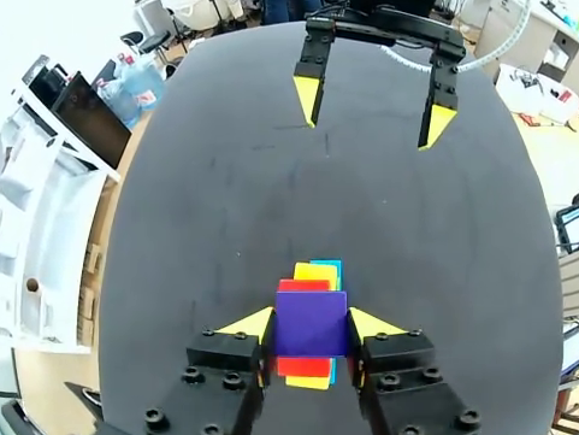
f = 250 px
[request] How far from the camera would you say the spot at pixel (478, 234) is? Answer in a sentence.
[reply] The spot at pixel (478, 234) lies at roughly 24.6 cm from the camera.
